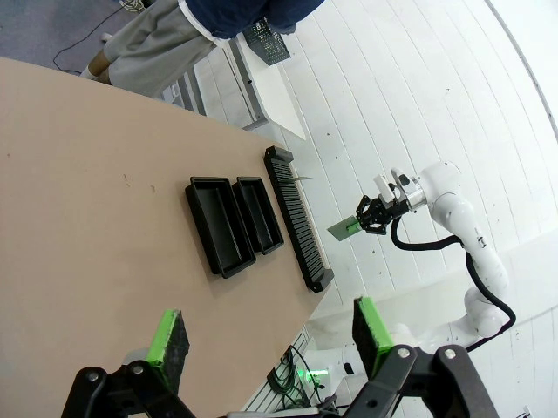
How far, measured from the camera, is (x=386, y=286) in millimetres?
2030

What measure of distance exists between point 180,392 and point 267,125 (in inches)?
83.30

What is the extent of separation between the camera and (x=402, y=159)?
1.97m

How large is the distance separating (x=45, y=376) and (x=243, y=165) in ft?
2.26

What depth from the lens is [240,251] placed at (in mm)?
658

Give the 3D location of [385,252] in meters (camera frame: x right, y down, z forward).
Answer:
(0.722, 0.264, 2.029)

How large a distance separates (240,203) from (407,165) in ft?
5.20

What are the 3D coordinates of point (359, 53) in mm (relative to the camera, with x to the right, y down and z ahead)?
(584, -1148, 2020)

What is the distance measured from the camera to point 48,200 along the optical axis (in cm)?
29.9

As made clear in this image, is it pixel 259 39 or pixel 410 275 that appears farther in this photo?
pixel 410 275

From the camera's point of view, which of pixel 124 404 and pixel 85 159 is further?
pixel 85 159

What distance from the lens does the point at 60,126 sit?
33.7 centimetres

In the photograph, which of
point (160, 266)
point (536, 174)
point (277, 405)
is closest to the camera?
point (160, 266)

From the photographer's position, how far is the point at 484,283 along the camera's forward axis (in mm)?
729

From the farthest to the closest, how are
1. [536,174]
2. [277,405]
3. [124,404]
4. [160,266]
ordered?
[536,174] > [277,405] > [160,266] > [124,404]

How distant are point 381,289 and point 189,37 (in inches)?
74.00

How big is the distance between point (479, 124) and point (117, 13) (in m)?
2.67

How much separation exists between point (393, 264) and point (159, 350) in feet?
6.88

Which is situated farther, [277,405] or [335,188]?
[335,188]

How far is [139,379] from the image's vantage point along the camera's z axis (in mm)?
87

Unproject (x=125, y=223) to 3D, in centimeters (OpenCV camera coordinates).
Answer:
(-21.3, 1.4, 40.4)

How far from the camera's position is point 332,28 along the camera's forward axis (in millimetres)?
2065

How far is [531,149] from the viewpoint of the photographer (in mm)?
1611
